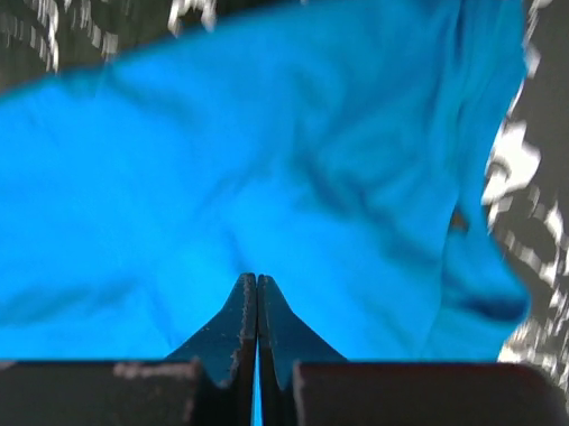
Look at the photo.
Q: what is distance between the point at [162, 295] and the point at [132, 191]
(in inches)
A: about 3 in
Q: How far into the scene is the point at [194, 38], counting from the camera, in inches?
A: about 8 in
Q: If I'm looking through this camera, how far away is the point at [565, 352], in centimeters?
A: about 27 cm
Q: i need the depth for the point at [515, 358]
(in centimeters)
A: about 28 cm
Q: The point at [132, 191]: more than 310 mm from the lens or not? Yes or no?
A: no
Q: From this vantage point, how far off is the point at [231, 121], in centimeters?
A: about 21 cm
